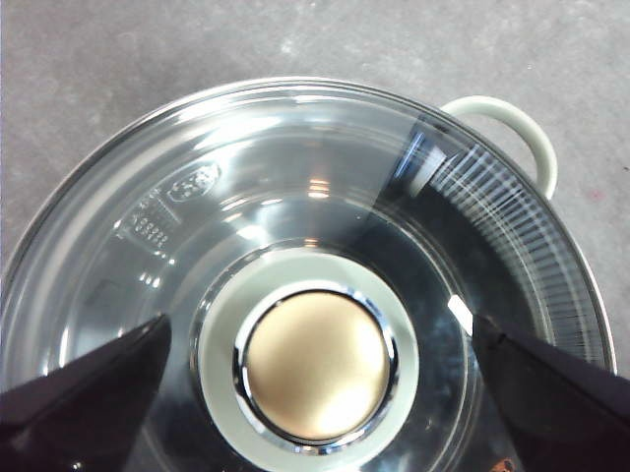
Question: To reach the lid, which is stationary, would the knob move closer to the camera or farther from the camera?
Answer: Farther

Question: Is the claw left of the lid?
Answer: Nope

Question: To head to the lid, should the knob move down or up in the image?
Answer: Up

